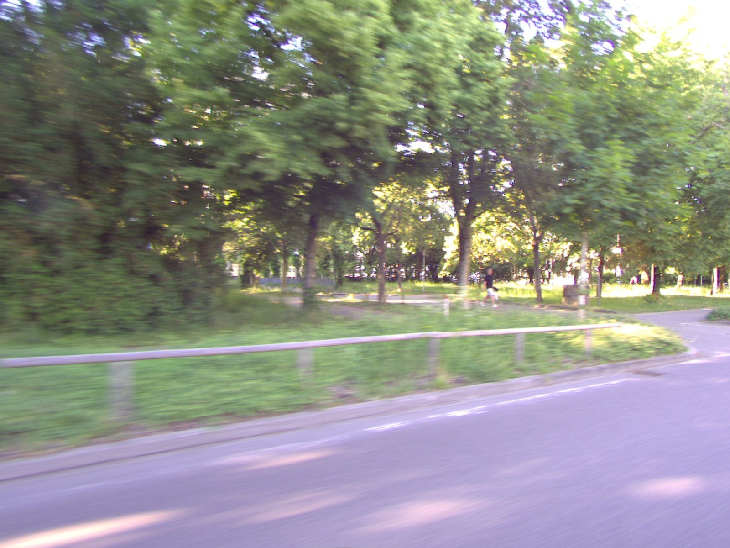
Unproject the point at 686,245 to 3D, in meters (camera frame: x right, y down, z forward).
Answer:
(16.20, -1.36, 23.37)

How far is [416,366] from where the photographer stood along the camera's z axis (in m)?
7.09

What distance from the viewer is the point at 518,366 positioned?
7647 mm

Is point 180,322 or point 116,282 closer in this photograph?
point 116,282

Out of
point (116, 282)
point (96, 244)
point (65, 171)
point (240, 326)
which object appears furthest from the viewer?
point (240, 326)

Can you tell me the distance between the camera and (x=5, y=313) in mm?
8335

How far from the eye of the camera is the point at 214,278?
12214 mm

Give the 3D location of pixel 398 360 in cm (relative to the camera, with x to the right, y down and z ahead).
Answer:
(53, 131, 706)

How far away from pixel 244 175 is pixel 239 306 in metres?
8.09

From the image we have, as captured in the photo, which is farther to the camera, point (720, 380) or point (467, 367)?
point (720, 380)

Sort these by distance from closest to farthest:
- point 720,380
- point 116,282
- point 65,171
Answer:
point 720,380
point 65,171
point 116,282

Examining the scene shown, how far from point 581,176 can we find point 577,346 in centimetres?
325

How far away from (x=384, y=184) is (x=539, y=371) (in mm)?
8614

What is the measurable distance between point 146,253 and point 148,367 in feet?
17.1

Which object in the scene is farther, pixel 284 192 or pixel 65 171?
pixel 284 192

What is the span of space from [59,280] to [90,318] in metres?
0.97

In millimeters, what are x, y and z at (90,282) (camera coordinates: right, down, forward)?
(-5656, 165, 9032)

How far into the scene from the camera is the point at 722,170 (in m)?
16.7

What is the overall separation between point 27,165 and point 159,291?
3893 mm

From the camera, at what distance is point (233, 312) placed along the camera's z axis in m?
15.7

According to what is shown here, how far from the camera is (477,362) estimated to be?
23.2 ft

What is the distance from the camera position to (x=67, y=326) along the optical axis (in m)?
8.78

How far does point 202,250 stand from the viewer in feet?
36.3
